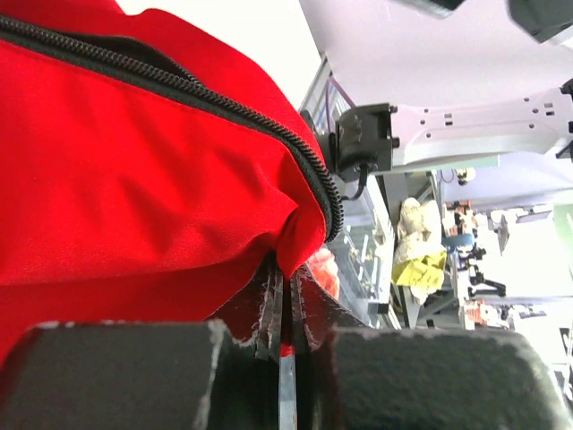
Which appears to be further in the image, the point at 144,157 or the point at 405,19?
the point at 405,19

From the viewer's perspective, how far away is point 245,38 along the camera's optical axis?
43.7 centimetres

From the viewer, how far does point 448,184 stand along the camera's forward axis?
2462 millimetres

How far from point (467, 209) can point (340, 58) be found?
6.593 feet

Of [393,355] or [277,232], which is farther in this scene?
[277,232]

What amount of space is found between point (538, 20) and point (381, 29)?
1.531ft

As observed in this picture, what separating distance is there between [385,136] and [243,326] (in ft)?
1.30

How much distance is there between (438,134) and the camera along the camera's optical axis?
16.34 inches

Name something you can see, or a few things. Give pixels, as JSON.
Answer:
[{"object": "black zipper teeth", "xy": [269, 125]}]

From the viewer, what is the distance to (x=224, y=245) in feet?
0.46

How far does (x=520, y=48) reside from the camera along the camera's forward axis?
0.62 meters

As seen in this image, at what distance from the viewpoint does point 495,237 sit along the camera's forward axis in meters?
2.79

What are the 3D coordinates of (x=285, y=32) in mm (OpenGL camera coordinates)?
(-3, 290, -544)

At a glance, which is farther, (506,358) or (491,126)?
(491,126)

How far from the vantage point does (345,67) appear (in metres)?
0.72

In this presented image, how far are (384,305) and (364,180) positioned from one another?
1.730 feet

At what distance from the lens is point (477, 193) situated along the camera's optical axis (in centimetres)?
244.8

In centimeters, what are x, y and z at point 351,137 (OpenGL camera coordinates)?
(8.1, 10.2, -44.2)
